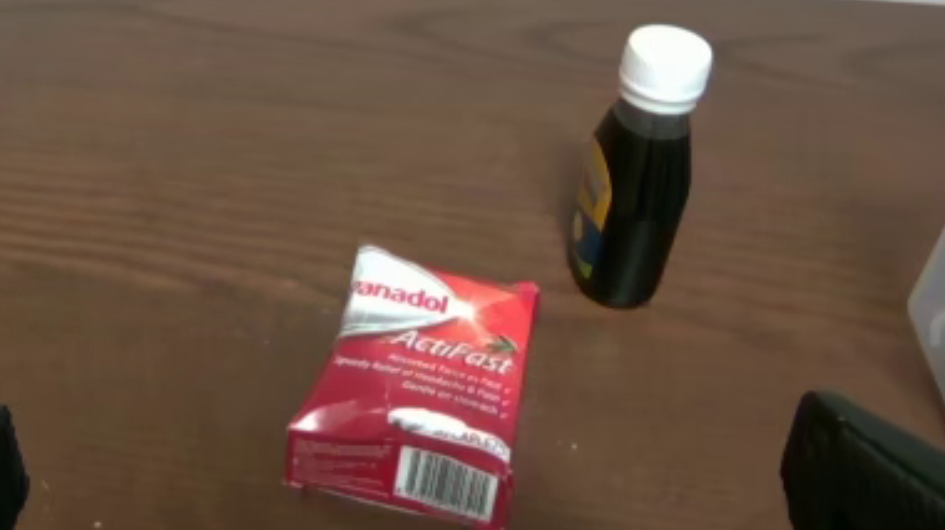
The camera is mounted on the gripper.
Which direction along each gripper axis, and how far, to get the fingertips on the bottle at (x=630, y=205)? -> right by 9.1 cm / down by 7.5 cm / forward by 18.7 cm
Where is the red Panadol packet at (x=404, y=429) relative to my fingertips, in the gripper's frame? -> right by 0.7 cm / down by 10.7 cm / forward by 10.9 cm
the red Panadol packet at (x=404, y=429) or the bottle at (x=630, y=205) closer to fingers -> the red Panadol packet
